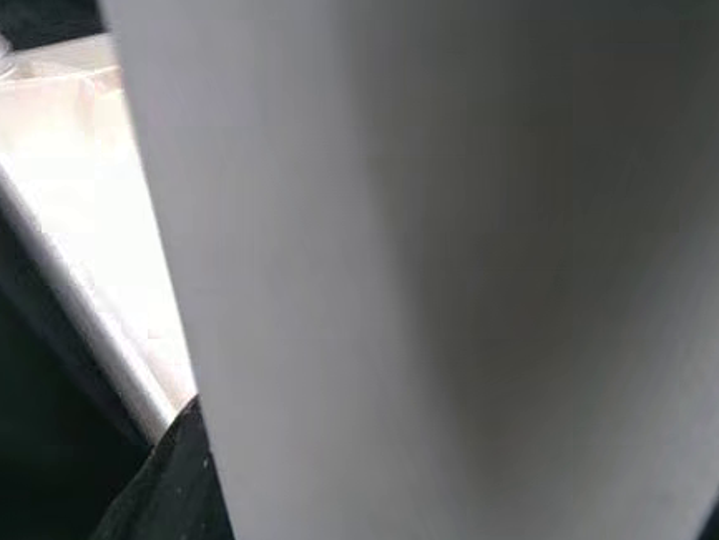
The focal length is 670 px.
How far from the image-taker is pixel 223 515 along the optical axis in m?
0.061

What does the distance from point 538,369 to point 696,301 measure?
0.042 feet

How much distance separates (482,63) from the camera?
4.4 cm

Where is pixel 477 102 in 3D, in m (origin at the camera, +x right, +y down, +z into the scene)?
(0.008, -0.011, 0.045)

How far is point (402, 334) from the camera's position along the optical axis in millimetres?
52

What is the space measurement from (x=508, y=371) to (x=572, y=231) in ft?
0.040

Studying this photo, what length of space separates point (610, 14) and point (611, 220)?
13 millimetres

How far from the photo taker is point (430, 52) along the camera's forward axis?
44 millimetres

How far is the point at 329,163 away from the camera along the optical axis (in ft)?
0.160

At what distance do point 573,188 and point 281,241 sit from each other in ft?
0.072

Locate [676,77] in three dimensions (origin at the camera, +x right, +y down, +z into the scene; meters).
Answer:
(0.020, -0.012, 0.043)

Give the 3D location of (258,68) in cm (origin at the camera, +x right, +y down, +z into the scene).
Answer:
(-0.7, -1.4, 4.8)

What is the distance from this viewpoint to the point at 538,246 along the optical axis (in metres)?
0.048

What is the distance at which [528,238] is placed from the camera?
48 millimetres

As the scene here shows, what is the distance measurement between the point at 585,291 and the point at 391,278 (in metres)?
0.014

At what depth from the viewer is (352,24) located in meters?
0.044

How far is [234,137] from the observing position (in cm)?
5.1
